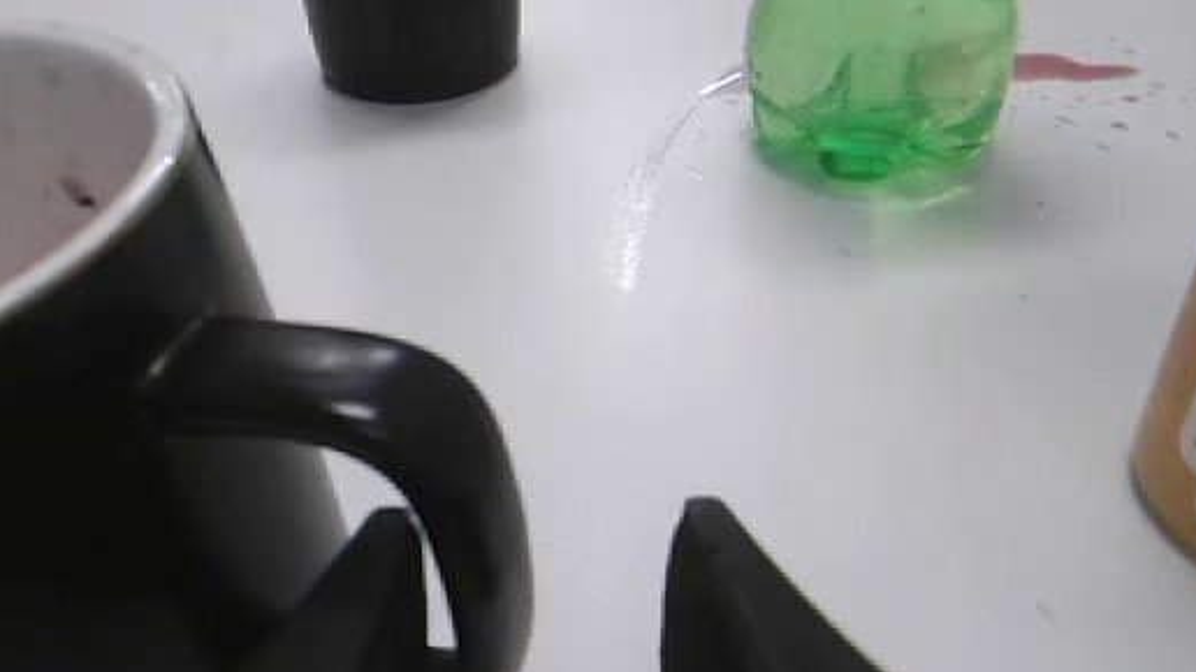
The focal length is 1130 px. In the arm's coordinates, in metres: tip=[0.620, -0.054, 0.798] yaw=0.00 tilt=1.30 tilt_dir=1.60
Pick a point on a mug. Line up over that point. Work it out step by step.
Mug: at (1, 381)
Going straight down, the gripper lands at: (547, 602)
Offset right in the picture ≈ -0.039 m
Offset up in the picture ≈ -0.005 m, after correcting for the viewing angle (in raw pixels, the point is above the landing spot)
Picture right, in the arm's axes = (cos(yaw), sin(yaw)) = (cos(0.00), sin(0.00)) = (1.000, 0.000)
Picture up, in the arm's axes = (-sin(yaw), cos(yaw)) = (0.000, 1.000)
Move = offset right × picture right + offset up × picture up = -0.039 × (1.000, 0.000) + (-0.005) × (0.000, 1.000) = (-0.039, -0.005) m
Goal = tip + move = (0.620, -0.054) + (-0.039, -0.005) = (0.581, -0.059) m
Length of the move = √((-0.039)² + (-0.005)²) = 0.039 m
Lined up before moving (within 0.02 m)? 0.039 ≥ 0.02, so no
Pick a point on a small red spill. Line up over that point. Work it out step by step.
Small red spill: at (1074, 70)
Going straight down, the gripper lands at: (547, 602)
Offset right in the picture ≈ 0.132 m
Offset up in the picture ≈ 0.189 m
Picture right, in the arm's axes = (cos(yaw), sin(yaw)) = (cos(0.00), sin(0.00)) = (1.000, 0.000)
Picture up, in the arm's axes = (-sin(yaw), cos(yaw)) = (0.000, 1.000)
Move = offset right × picture right + offset up × picture up = 0.132 × (1.000, 0.000) + 0.189 × (0.000, 1.000) = (0.132, 0.189) m
Goal = tip + move = (0.620, -0.054) + (0.132, 0.189) = (0.752, 0.135) m
Length of the move = √(0.132² + 0.189²) = 0.231 m
Lined up before moving (within 0.02 m)? 0.231 ≥ 0.02, so no
